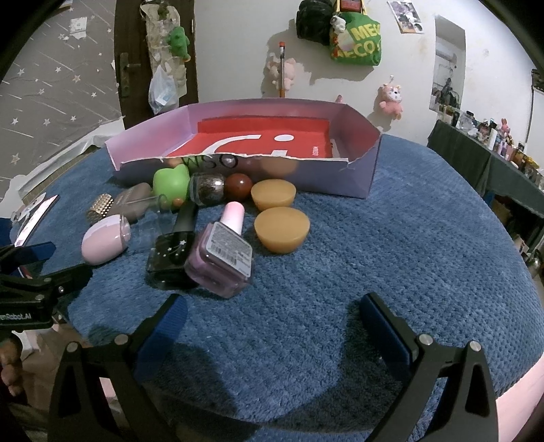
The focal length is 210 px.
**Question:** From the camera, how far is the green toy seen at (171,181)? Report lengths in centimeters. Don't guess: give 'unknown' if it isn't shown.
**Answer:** 16.7

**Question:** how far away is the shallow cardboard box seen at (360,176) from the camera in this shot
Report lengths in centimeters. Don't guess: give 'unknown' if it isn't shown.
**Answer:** 17.3

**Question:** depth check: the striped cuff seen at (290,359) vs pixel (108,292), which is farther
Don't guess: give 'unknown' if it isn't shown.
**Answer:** unknown

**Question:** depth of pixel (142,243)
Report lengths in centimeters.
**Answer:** 15.0

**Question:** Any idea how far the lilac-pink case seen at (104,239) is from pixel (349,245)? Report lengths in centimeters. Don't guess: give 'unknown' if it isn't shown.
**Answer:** 19.0

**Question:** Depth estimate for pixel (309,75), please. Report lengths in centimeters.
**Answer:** 108.5

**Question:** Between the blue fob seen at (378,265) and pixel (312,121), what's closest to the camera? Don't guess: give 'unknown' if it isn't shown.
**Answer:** unknown

